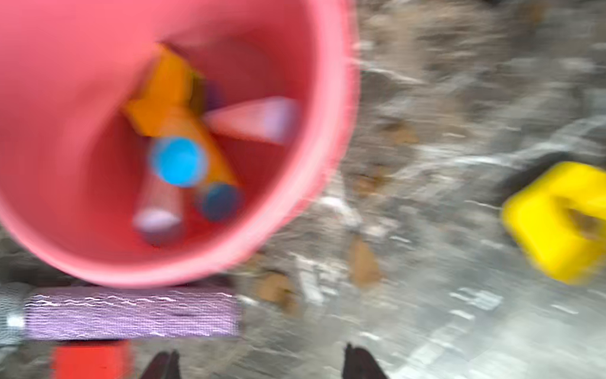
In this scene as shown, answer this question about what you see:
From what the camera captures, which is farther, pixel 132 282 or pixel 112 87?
pixel 112 87

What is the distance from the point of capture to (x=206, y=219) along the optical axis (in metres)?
0.23

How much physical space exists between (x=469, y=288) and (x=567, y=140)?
14.7 centimetres

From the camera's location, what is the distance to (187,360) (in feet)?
1.21

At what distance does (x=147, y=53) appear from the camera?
1.032ft

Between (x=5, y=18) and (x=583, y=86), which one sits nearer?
(x=5, y=18)

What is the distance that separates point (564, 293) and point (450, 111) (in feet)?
0.55

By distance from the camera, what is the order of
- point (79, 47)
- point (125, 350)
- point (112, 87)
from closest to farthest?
point (79, 47)
point (112, 87)
point (125, 350)

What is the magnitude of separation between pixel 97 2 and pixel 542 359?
43.4 centimetres

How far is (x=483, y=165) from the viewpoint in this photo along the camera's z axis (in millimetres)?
372

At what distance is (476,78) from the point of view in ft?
1.22

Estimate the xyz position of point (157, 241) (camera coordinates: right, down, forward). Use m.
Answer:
(-0.081, 0.026, 0.215)

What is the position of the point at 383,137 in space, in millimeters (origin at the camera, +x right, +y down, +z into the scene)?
(71, -47, 371)

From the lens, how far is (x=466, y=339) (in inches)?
14.59

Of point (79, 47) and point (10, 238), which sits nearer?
point (79, 47)

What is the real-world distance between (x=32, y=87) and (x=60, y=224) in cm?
8.8

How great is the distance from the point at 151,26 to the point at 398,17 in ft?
0.74

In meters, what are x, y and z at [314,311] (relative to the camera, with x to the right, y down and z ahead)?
(0.007, 0.099, 0.370)

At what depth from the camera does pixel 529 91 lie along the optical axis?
37.2 cm

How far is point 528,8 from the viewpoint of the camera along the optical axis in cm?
37.2

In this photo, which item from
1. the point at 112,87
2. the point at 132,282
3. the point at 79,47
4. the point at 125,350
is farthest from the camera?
the point at 125,350

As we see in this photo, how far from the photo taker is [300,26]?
21.8 centimetres

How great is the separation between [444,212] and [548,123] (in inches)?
4.55
